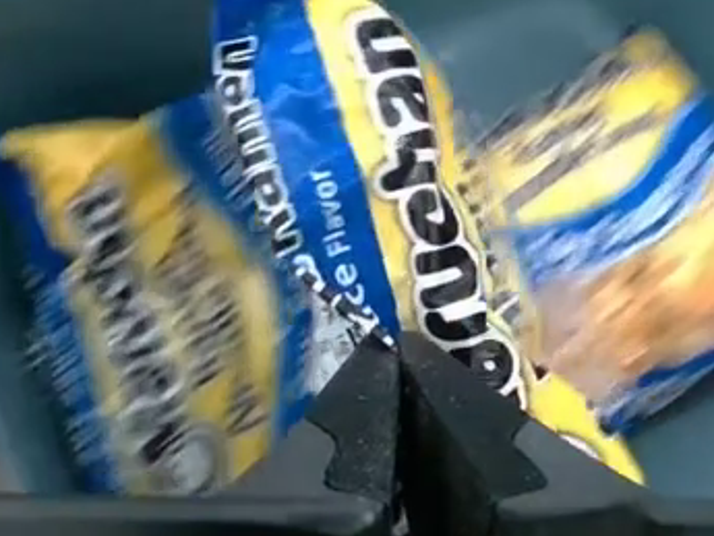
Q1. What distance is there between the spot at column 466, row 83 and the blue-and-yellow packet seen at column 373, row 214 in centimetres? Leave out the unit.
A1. 17.5

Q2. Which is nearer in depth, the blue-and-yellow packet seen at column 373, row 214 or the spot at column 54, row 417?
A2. blue-and-yellow packet seen at column 373, row 214

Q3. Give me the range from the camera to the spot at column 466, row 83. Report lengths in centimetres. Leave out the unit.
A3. 26.6

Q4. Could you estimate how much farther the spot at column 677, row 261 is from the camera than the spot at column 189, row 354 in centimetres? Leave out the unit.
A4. 6.6

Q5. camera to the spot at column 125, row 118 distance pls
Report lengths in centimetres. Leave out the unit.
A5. 19.8

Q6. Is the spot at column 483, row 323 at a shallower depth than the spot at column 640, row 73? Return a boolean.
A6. true

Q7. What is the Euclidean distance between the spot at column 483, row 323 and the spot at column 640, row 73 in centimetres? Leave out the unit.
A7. 18.3

